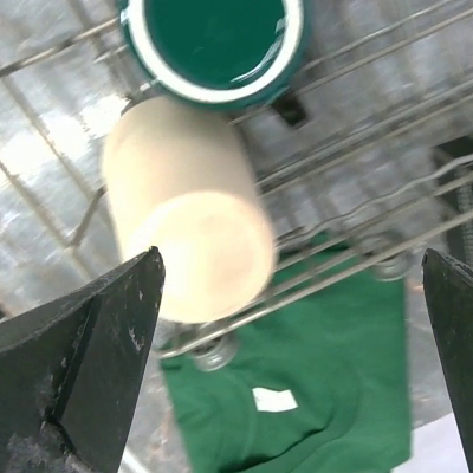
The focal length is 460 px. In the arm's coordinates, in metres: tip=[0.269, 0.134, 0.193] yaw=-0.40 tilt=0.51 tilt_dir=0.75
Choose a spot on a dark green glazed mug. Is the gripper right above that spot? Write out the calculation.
Dark green glazed mug: pixel (214, 6)
Where the gripper would land: (265, 202)
Offset right in the image ≈ -0.014 m
Offset up in the image ≈ 0.078 m
Image right, in the arm's axes = (cos(yaw), sin(yaw)) = (cos(-0.40), sin(-0.40)) = (0.921, -0.389)
Image up, in the arm's axes = (-sin(yaw), cos(yaw)) = (0.389, 0.921)
Move = offset right · image right + offset up · image up = -0.014 · (0.921, -0.389) + 0.078 · (0.389, 0.921) = (0.017, 0.077) m
Goal = tip + move = (0.269, 0.134) + (0.017, 0.077) = (0.286, 0.211) m
Distance to move = √(0.017² + 0.077²) = 0.079 m
Lined up (within 0.02 m)? 0.079 ≥ 0.02, so no
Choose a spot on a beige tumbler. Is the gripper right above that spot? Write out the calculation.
Beige tumbler: pixel (177, 174)
Where the gripper would land: (265, 202)
Offset right in the image ≈ -0.036 m
Offset up in the image ≈ 0.013 m
Image right, in the arm's axes = (cos(yaw), sin(yaw)) = (cos(-0.40), sin(-0.40)) = (0.921, -0.389)
Image up, in the arm's axes = (-sin(yaw), cos(yaw)) = (0.389, 0.921)
Move = offset right · image right + offset up · image up = -0.036 · (0.921, -0.389) + 0.013 · (0.389, 0.921) = (-0.028, 0.026) m
Goal = tip + move = (0.269, 0.134) + (-0.028, 0.026) = (0.241, 0.160) m
Distance to move = √((-0.028)² + 0.026²) = 0.038 m
Lined up (within 0.02 m)? 0.038 ≥ 0.02, so no
